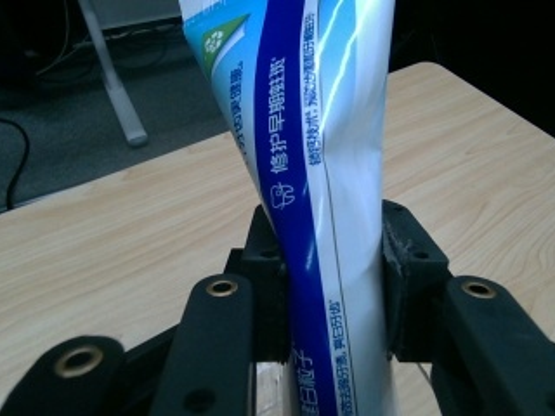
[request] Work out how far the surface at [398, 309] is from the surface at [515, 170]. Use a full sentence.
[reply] The segment joining the surface at [398, 309] and the surface at [515, 170] has a length of 41.9 centimeters.
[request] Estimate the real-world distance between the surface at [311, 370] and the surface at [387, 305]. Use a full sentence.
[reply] Measured in 3D, the distance from the surface at [311, 370] to the surface at [387, 305] is 2.2 centimeters.
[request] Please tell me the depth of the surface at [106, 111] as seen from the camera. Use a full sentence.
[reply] The distance from the camera to the surface at [106, 111] is 146.1 centimeters.
